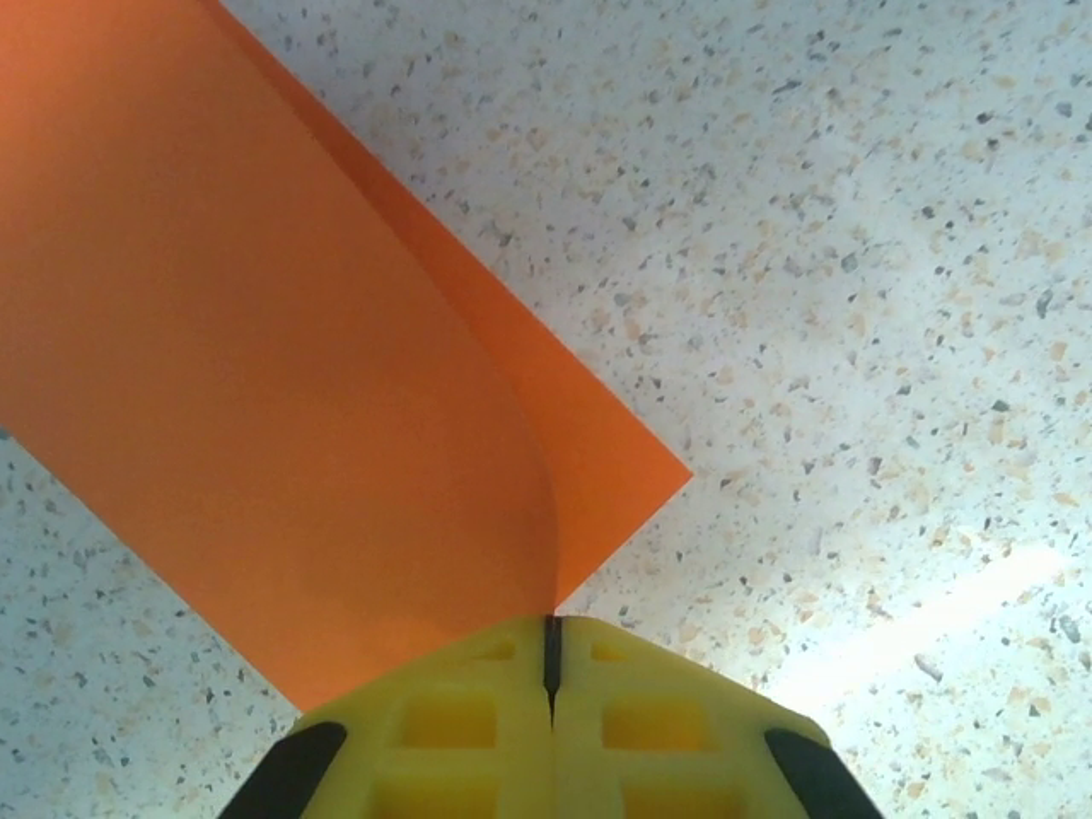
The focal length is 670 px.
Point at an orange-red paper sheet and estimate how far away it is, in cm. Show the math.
Location: (267, 367)
Endpoints: (88, 502), (400, 187)
Size in the image = √((400 - 88)² + (502 - 187)²) = 443 px
True size ≈ 9.6 cm
Depth = focal length × true size / size in the image = 670 × 9.6 / 443 = 14.5 cm
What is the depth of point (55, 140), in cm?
14.0
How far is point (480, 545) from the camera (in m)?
0.139
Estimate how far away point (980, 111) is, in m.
0.130
